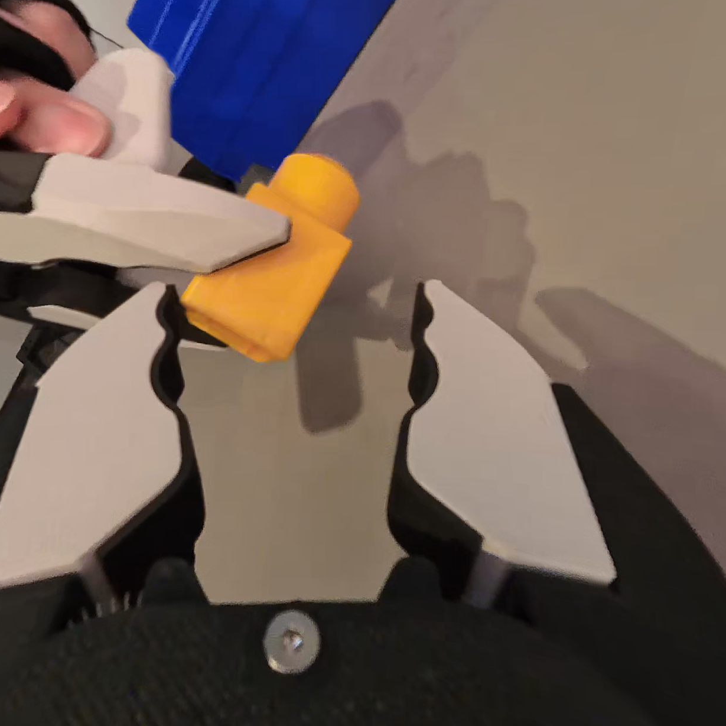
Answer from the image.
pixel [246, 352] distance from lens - 13.0 centimetres
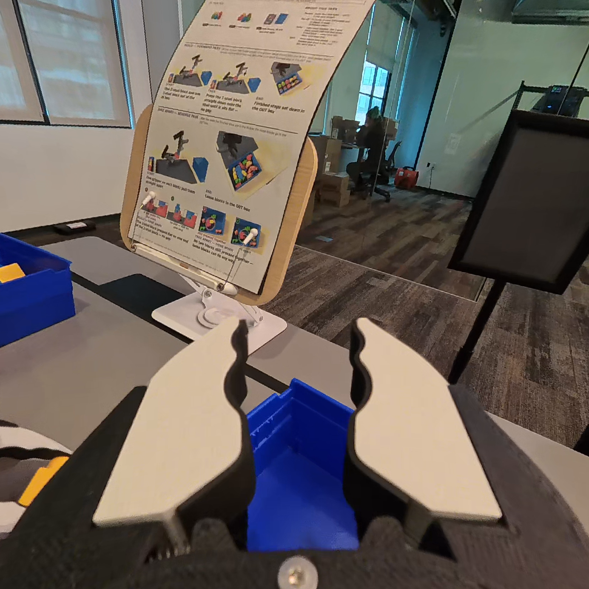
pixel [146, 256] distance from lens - 56.0 centimetres
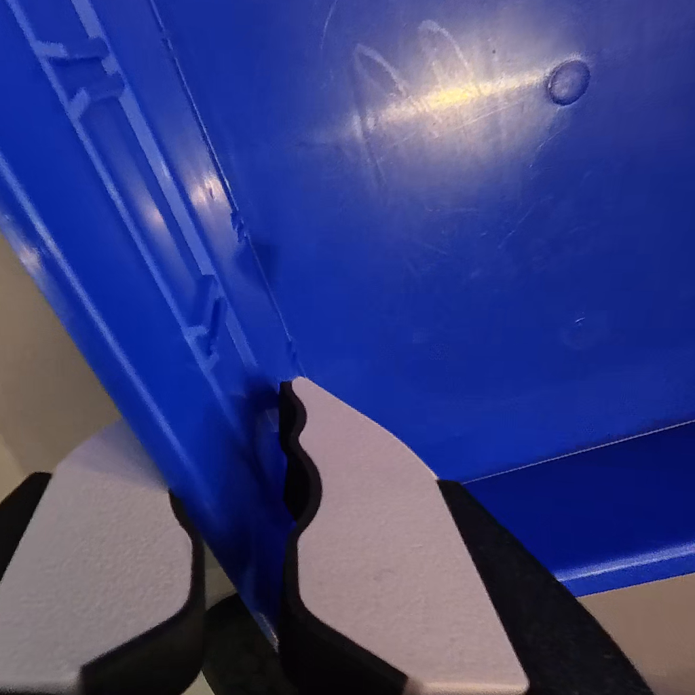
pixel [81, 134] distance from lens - 8.3 centimetres
